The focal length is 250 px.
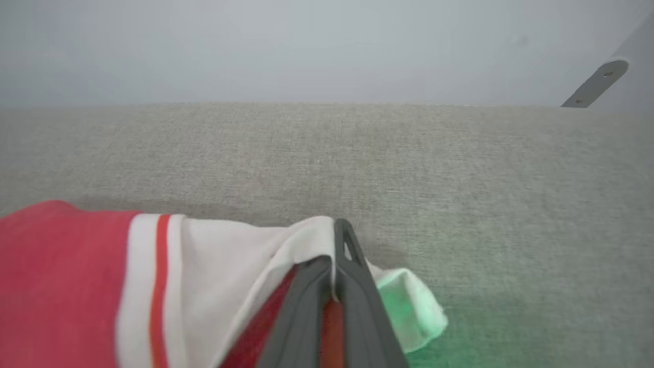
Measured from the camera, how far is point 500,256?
0.123m

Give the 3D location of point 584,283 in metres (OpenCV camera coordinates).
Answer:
(0.128, 0.049, 0.118)

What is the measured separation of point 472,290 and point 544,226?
53 mm

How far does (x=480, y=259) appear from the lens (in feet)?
0.403

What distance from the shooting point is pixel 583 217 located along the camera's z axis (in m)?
0.131

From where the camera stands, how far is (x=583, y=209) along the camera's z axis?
131 millimetres

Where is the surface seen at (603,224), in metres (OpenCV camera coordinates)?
(0.153, 0.023, 0.131)

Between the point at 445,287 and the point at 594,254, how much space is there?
8.3 centimetres

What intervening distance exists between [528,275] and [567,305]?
21 mm

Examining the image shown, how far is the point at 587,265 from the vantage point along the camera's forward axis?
0.122 metres

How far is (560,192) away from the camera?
13.0 centimetres

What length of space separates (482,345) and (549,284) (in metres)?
0.047

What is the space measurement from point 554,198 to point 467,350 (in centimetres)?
9.0

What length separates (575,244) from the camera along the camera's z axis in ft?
0.413

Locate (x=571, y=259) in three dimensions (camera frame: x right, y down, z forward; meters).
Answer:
(0.125, 0.039, 0.123)

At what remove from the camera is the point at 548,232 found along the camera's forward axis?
127 millimetres

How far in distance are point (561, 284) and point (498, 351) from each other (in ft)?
0.156

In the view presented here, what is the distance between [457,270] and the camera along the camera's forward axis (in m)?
0.122
